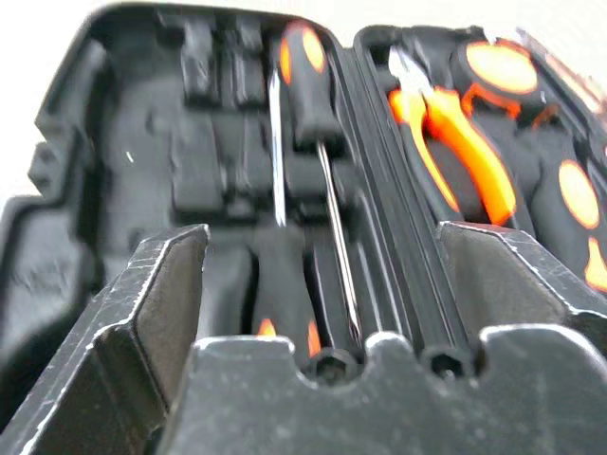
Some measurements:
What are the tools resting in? An open black molded case
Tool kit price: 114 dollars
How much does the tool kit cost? 114 dollars
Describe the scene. An open black plastic tool case holds two screwdrivers with black and orange handles on one side, with several empty molded slots beside them. The other side holds orange-handled pliers and other black and orange tools. Dark gripper parts fill the bottom of the view.
Report the depth value at the screwdriver handles @ (303, 66). (in metres) Reply in plain English. I'd say 0.199 m.
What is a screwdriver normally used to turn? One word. Screws
The screwdriver handles @ (303, 66) are how far from the spot at pixel (59, 252) in metres? Reply in plain English. Approximately 0.145 m.
